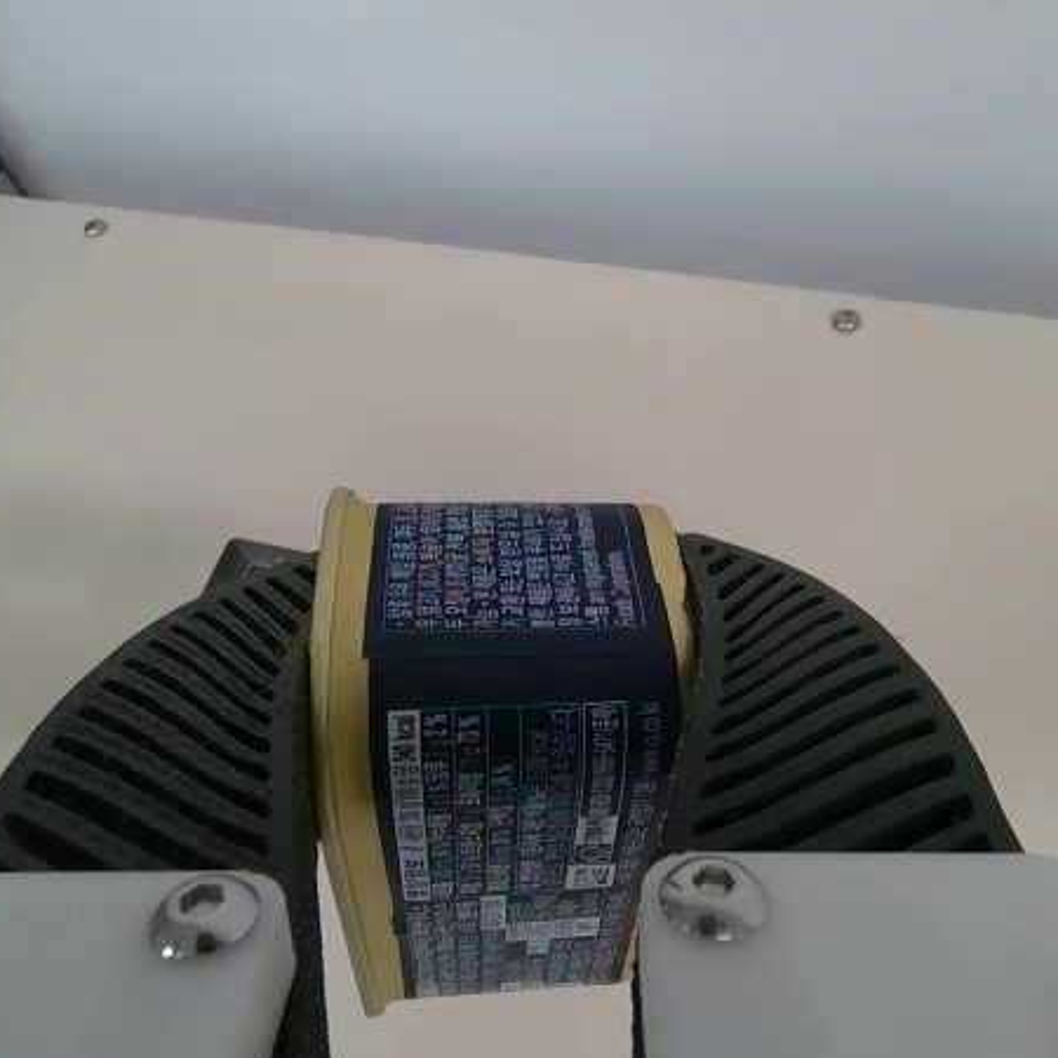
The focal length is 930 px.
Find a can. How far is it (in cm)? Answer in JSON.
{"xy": [504, 645], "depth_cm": 10.4}
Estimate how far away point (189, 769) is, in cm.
8.3
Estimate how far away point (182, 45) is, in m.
0.506
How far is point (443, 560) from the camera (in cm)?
11.3
